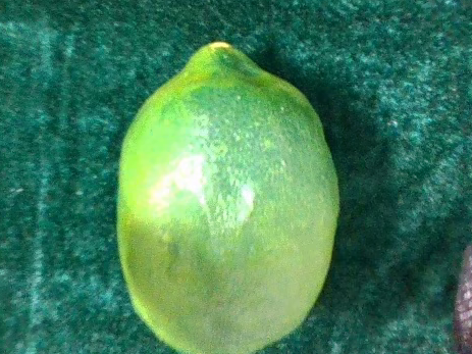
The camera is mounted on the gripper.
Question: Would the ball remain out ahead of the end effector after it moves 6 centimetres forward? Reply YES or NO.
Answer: NO

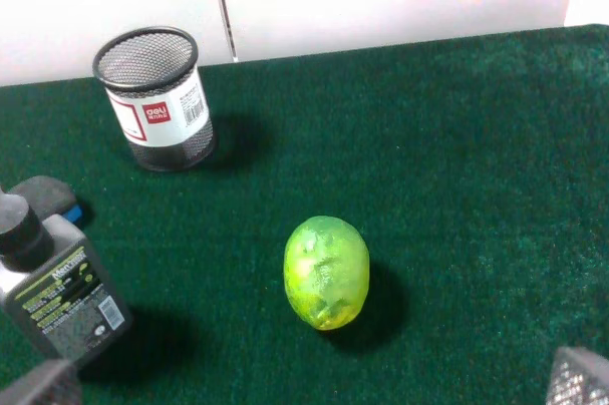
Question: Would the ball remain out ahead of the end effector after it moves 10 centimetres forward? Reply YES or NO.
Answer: YES

